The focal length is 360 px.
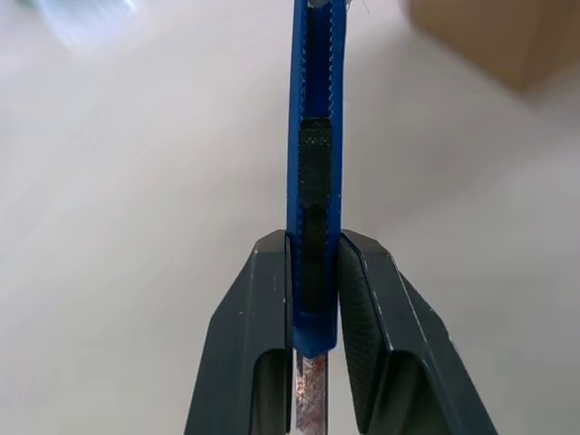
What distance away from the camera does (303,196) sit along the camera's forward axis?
89 mm

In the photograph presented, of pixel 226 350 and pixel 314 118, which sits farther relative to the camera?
pixel 314 118

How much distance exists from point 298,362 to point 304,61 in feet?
0.264

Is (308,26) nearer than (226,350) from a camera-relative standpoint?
No

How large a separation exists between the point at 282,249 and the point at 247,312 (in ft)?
0.064

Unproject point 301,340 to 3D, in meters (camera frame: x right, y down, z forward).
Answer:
(0.003, 0.031, 0.091)

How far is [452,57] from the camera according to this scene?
191 mm

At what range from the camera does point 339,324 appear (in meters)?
0.118

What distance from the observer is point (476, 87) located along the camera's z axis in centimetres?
17.6

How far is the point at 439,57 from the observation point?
19.5 centimetres

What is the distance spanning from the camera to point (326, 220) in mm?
89

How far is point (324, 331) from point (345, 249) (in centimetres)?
2.3

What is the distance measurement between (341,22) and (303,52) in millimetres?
13

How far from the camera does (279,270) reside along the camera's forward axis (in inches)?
2.84

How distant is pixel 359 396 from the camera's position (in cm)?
7.1

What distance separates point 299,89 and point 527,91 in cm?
13.2

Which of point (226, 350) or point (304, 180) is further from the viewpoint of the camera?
point (304, 180)

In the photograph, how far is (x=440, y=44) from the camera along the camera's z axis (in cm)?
19.9

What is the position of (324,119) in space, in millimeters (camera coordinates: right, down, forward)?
(9, -26, 91)

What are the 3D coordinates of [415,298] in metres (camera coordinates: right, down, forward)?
(0.024, 0.015, 0.066)
